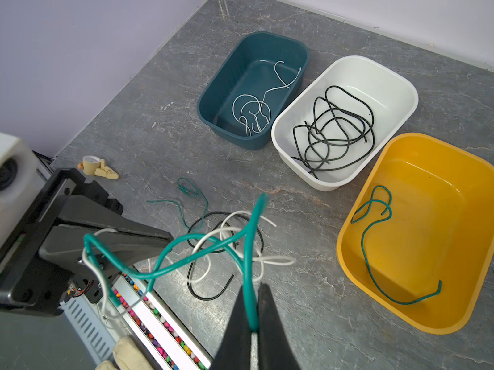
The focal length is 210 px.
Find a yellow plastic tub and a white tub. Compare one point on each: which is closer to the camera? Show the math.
Yellow plastic tub: at (436, 242), depth ≈ 32.8 cm
White tub: at (362, 76), depth ≈ 41.3 cm
Depths: 32.8 < 41.3
Closer to the camera: yellow plastic tub
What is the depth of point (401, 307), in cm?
29.5
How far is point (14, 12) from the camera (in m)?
0.40
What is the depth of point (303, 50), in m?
0.43
